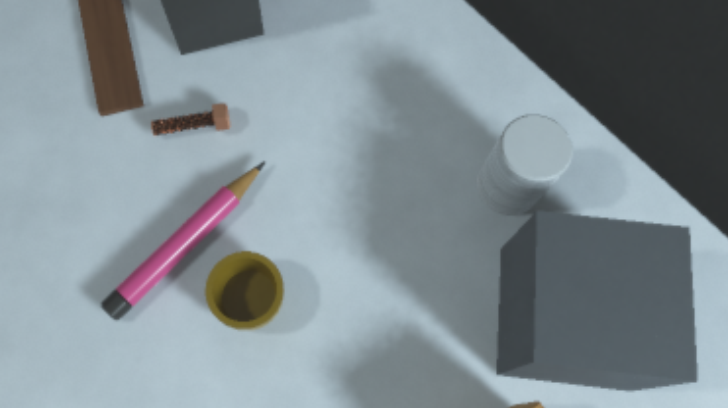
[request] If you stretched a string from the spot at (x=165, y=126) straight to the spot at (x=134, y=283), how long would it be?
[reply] 76mm.
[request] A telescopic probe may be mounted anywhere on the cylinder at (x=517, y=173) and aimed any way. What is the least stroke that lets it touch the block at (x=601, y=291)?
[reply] 16mm.
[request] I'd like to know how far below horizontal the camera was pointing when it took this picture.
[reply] 71°.
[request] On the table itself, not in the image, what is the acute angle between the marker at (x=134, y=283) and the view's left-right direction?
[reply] 48°.
